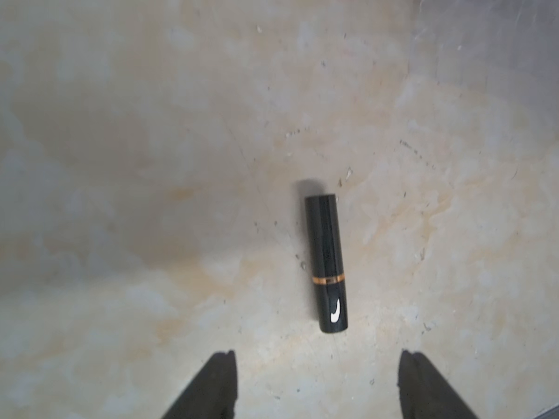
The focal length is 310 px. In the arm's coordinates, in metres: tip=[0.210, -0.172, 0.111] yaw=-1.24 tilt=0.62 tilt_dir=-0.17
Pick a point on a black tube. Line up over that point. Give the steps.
Black tube: at (327, 268)
Going straight down, the gripper lands at: (255, 284)
Error right in the image ≈ 0.039 m
Error up in the image ≈ 0.010 m
Image right, in the arm's axes = (cos(yaw), sin(yaw)) = (cos(-1.24), sin(-1.24)) = (0.325, -0.946)
Image up, in the arm's axes = (-sin(yaw), cos(yaw)) = (0.946, 0.325)
Move = error right * image right + error up * image up = 0.039 * (0.325, -0.946) + 0.010 * (0.946, 0.325) = (0.022, -0.034) m
New position = tip + move = (0.210, -0.172) + (0.022, -0.034) = (0.232, -0.206) m
Distance to move = sqrt(0.022^2 + (-0.034)^2) = 0.040 m
Lined up before moving (within 0.02 m)? 0.040 >= 0.02, so no
